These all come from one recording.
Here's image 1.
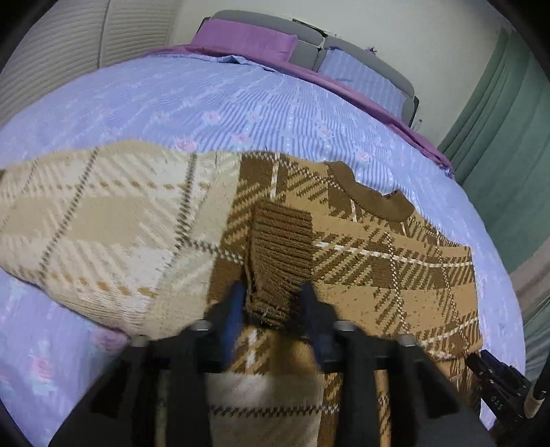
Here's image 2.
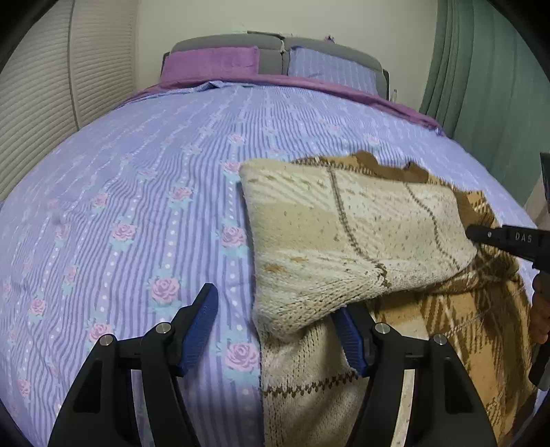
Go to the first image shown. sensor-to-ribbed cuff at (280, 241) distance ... 134 millimeters
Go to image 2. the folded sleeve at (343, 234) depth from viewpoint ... 127 millimeters
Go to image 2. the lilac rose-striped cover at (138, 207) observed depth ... 160 millimeters
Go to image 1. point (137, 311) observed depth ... 84 millimeters
